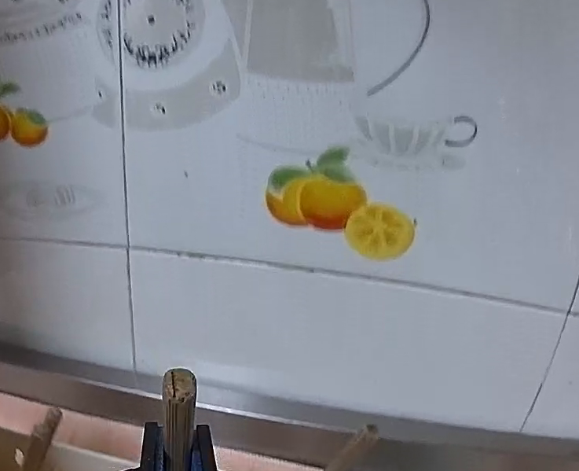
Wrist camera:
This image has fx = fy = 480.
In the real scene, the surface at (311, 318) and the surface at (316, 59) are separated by 7 inches, point to point.
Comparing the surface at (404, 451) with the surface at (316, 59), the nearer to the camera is the surface at (316, 59).
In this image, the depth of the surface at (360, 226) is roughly 12 inches.
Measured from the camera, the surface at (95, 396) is 14 inches away.
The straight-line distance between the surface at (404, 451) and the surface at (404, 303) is 5 inches.
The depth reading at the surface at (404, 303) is 13 inches.
